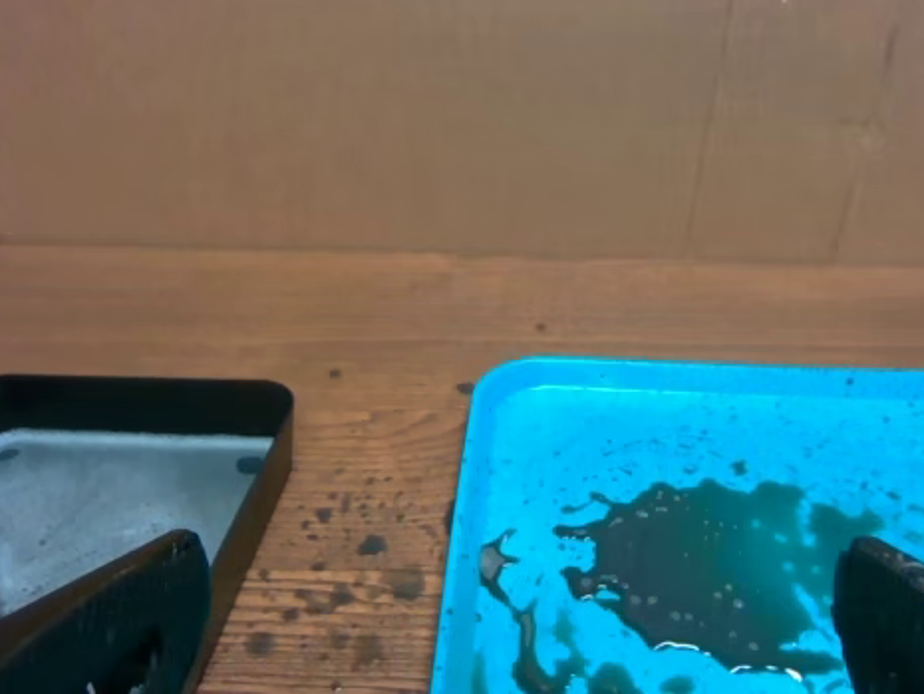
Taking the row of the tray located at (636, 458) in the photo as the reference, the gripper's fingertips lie below it.
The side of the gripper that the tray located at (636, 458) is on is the right.
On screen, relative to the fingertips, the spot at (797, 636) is lower.
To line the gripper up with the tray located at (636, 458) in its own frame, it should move 6.4 cm right and 14.7 cm down.
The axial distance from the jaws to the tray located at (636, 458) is 22.5 cm.
